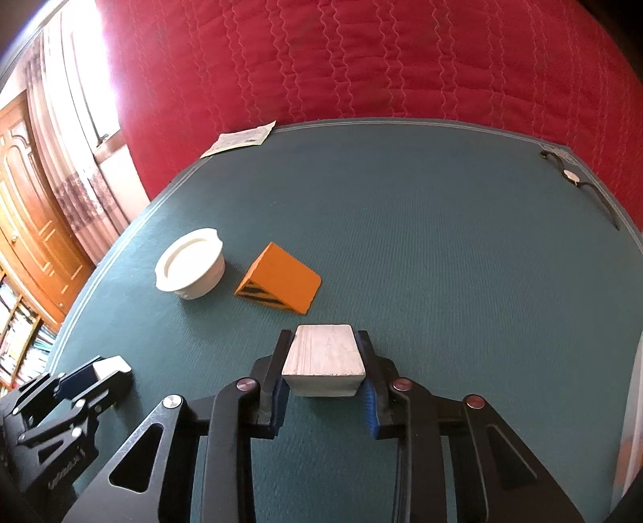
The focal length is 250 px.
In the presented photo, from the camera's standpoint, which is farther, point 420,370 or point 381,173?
point 381,173

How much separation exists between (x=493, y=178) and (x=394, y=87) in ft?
0.89

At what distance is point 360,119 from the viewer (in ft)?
1.28

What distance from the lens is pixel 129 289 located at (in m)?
0.20

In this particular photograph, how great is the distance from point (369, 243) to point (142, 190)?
158.9cm

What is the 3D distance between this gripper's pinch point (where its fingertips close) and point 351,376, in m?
0.04

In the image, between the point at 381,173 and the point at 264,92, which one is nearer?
the point at 381,173

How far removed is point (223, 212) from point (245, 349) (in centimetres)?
16.9

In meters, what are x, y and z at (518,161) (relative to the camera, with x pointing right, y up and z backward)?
(0.271, 0.152, -0.235)

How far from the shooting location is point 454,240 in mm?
167

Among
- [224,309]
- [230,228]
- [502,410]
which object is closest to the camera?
[502,410]

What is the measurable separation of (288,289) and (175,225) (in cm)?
20.8

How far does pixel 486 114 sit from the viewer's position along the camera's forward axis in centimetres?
31.5

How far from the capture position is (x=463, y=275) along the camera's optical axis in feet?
0.48

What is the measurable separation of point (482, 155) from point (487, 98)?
19.0 cm

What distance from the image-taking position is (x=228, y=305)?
16.6cm

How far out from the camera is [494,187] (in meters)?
0.20

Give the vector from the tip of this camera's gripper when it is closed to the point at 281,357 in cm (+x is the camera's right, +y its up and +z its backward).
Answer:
(-1.8, 0.2, 3.2)

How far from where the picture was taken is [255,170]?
0.31 metres

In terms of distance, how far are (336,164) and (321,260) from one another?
15.5 cm

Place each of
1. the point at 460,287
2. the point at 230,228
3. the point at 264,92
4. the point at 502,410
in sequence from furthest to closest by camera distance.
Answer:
1. the point at 264,92
2. the point at 230,228
3. the point at 460,287
4. the point at 502,410

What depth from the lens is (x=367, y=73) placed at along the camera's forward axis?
0.34 metres

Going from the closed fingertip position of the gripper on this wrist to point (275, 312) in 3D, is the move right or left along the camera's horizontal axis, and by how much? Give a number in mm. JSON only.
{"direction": "left", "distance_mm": 30}

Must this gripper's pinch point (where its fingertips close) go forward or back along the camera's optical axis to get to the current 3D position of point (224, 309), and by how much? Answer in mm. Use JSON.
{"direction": "forward", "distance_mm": 35}

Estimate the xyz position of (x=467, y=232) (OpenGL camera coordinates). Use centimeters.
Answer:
(11.5, 3.1, -17.0)

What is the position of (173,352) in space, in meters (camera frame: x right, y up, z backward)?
(-0.104, -0.056, -0.146)
